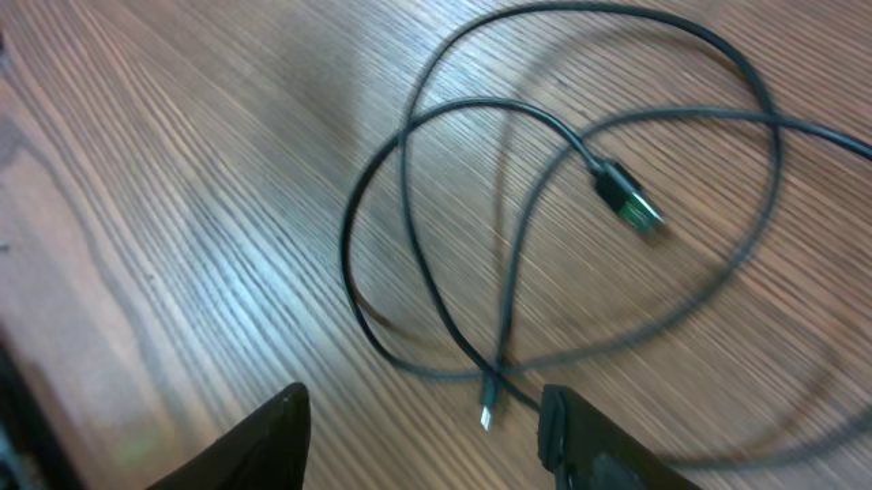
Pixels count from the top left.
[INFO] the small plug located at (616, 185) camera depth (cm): 17
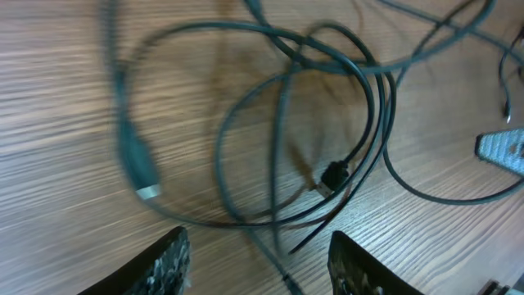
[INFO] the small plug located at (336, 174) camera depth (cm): 21
